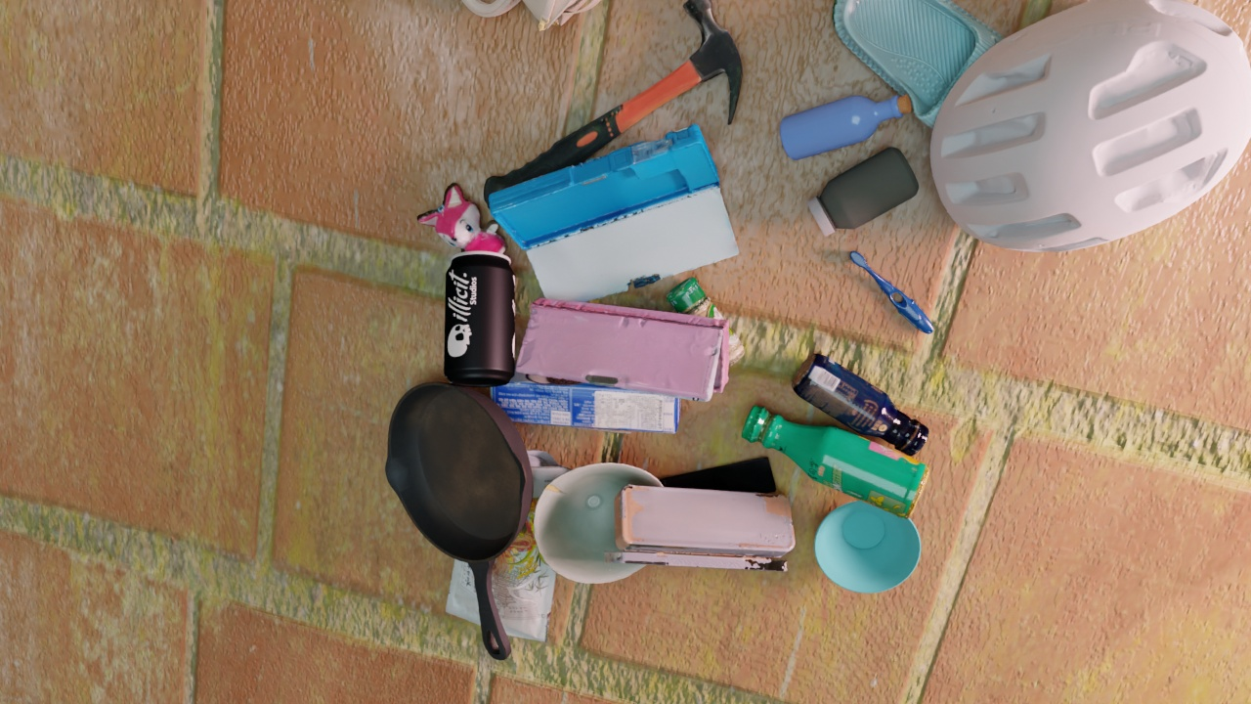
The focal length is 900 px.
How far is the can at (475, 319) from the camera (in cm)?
103.4
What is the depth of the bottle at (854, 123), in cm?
92.6
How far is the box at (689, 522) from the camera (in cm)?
106.8
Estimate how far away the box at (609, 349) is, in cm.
100.9
